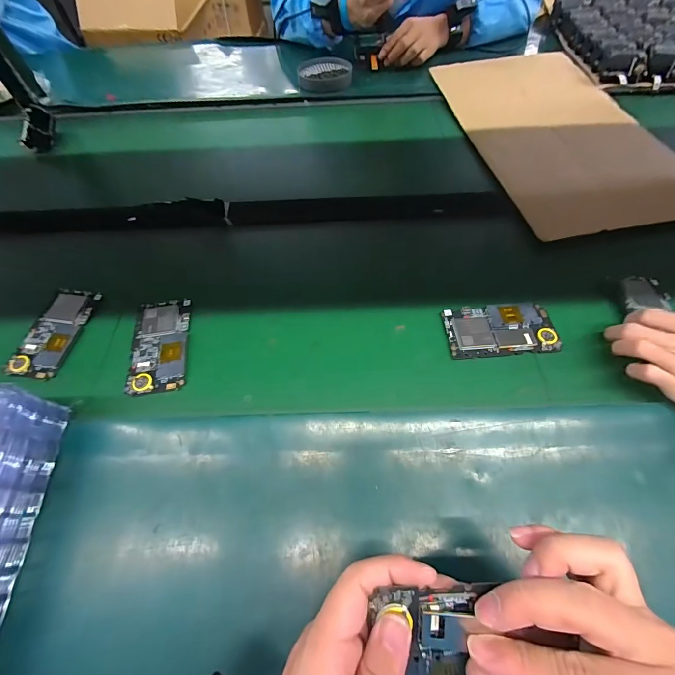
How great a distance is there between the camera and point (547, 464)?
1.047 feet

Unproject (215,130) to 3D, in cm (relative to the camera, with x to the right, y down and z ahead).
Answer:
(-25.6, -43.5, 71.3)

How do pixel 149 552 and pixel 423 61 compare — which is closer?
pixel 149 552

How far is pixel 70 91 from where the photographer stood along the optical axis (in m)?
1.054

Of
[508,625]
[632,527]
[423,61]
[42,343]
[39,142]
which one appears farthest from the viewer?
[423,61]

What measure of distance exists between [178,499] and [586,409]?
1.342 ft

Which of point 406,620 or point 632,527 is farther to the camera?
point 632,527

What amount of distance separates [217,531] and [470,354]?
1.020 ft

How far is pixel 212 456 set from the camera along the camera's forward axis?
33.3cm

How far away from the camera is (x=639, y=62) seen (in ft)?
2.092

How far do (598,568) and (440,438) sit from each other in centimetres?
15.5

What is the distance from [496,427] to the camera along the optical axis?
33.3 cm

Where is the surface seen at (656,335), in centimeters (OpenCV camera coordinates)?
(31.0, -0.2, 32.9)

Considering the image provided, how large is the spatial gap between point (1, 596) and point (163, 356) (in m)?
0.234

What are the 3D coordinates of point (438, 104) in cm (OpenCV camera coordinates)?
(19.8, -45.7, 66.4)

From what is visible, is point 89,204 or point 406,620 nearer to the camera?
point 406,620

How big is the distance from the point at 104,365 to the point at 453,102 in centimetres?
75.2

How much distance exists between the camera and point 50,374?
0.391m

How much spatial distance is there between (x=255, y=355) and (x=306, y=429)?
118mm

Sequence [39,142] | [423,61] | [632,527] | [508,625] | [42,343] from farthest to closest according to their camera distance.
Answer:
[423,61], [39,142], [42,343], [632,527], [508,625]

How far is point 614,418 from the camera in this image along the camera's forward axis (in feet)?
1.094

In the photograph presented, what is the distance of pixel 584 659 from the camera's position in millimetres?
164

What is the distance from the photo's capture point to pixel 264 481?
322 millimetres
